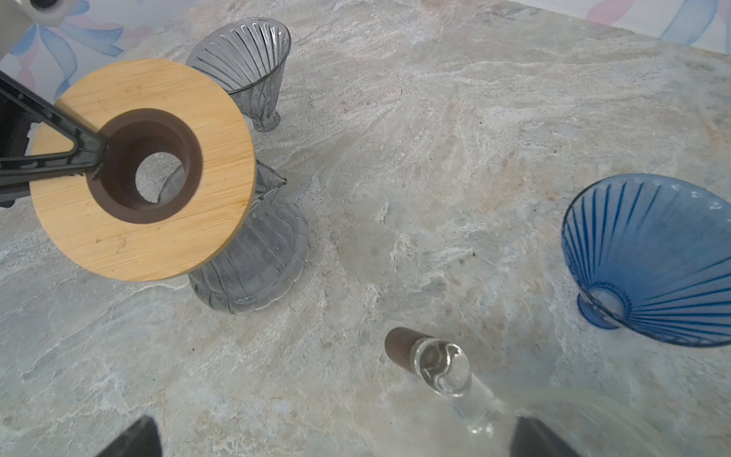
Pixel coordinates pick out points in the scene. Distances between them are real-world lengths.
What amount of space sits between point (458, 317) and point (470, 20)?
1.165 feet

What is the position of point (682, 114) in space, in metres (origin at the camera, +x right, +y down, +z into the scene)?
(0.280, -0.095, 0.355)

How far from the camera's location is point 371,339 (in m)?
0.285

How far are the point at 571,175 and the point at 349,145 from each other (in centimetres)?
20.6

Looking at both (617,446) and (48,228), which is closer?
(48,228)

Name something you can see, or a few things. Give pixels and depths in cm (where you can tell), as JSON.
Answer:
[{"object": "grey dripper", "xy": [244, 59], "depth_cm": 39.7}, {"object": "blue dripper", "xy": [669, 262], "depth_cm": 23.5}, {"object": "wooden ring", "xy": [144, 168]}]

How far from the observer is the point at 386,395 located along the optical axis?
26.4cm

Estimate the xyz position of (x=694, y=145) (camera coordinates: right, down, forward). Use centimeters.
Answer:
(27.6, -6.6, 33.8)

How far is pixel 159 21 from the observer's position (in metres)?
0.642

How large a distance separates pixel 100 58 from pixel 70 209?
55.9cm

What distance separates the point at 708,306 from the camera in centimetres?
21.6

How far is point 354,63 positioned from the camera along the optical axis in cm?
45.7

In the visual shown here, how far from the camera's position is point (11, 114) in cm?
19.6

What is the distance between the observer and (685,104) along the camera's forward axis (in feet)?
1.182

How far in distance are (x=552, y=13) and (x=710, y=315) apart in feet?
1.214

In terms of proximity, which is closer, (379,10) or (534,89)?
(534,89)

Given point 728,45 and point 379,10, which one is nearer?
point 728,45

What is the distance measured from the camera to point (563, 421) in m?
0.246
